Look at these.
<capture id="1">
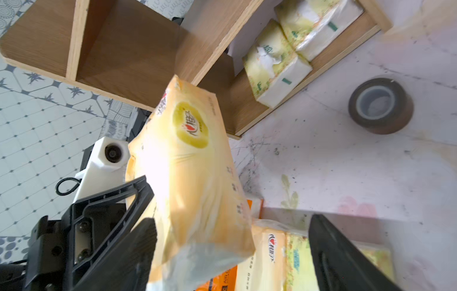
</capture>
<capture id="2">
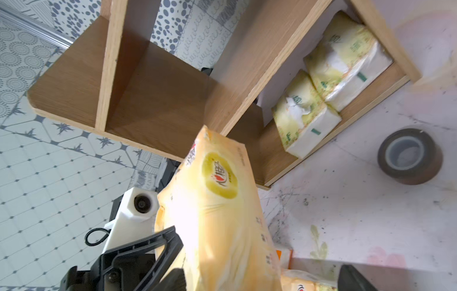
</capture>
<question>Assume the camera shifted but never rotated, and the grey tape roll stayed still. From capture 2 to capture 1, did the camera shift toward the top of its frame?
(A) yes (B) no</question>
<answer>B</answer>
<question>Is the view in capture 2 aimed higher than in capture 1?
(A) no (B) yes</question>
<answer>B</answer>
